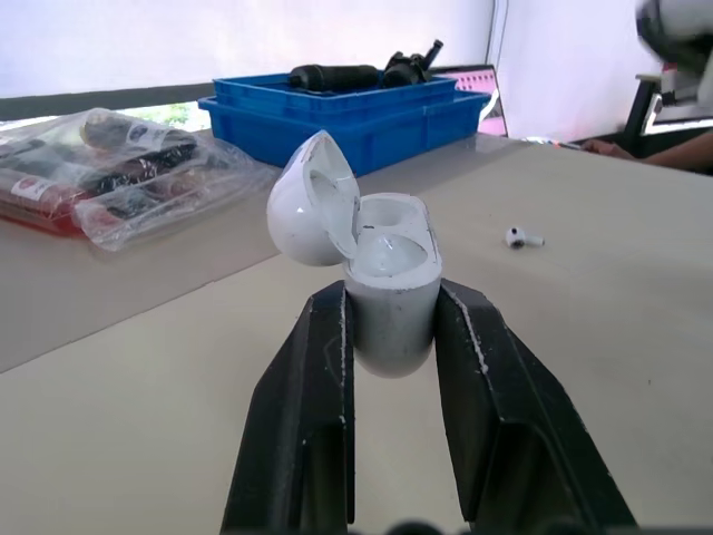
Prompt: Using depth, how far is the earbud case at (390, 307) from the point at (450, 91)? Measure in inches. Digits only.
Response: 23

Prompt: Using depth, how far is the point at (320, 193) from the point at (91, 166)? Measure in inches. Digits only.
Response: 13

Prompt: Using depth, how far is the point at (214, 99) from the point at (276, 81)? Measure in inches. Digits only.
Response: 3

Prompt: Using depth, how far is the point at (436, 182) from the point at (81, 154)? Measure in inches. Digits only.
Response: 13

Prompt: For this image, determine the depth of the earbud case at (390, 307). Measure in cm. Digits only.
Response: 8

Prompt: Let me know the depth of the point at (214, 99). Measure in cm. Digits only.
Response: 53

